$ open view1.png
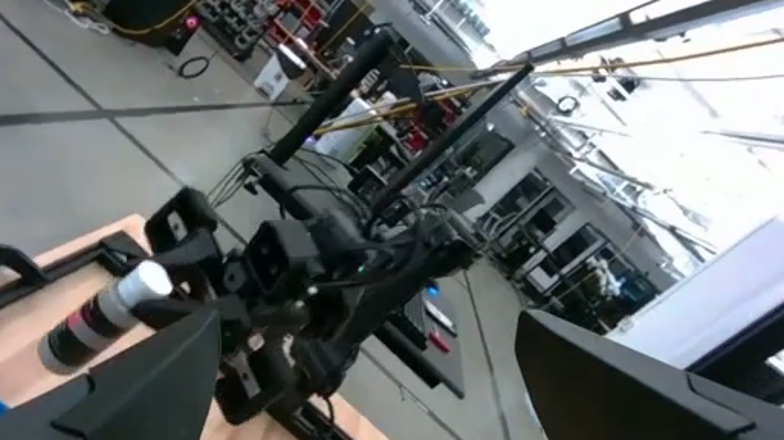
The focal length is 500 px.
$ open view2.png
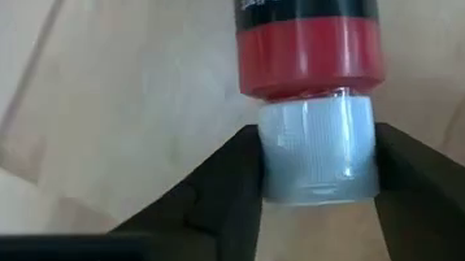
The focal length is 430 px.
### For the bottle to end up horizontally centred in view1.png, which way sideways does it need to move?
right

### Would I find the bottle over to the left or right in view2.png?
right

